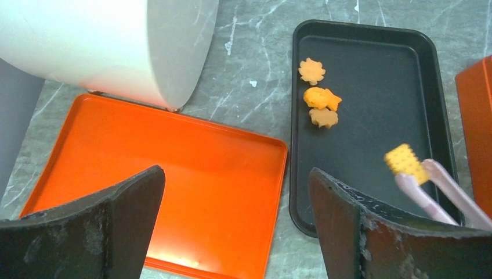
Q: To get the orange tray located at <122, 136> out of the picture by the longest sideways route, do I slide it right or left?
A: right
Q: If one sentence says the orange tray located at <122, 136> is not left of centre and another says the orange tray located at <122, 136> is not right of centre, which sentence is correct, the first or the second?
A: the second
